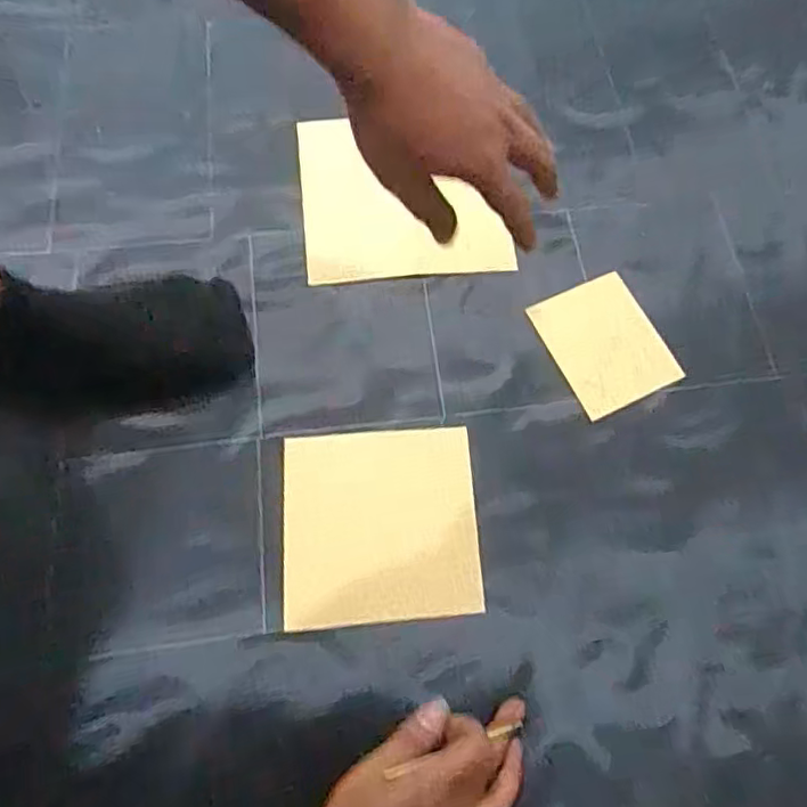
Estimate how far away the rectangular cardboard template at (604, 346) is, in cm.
60.9
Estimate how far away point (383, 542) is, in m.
0.530
